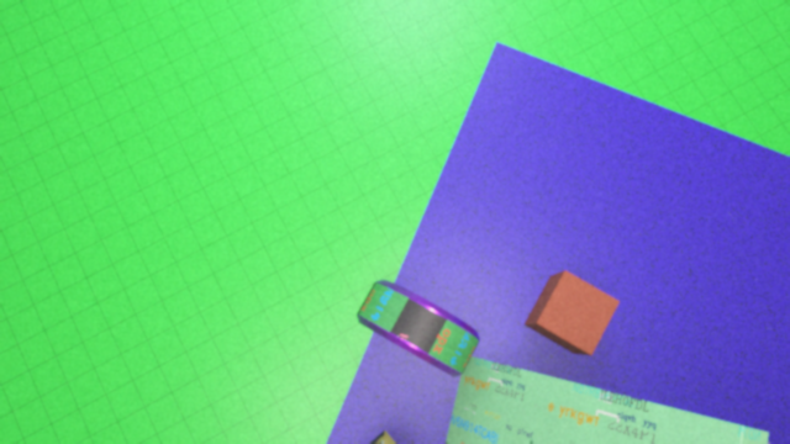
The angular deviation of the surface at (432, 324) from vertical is 81°.
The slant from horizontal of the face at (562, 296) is 0°.
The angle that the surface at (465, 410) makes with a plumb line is 27°.
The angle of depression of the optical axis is 79°.
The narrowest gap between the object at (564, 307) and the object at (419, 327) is 4 centimeters.
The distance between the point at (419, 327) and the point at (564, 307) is 11 centimeters.
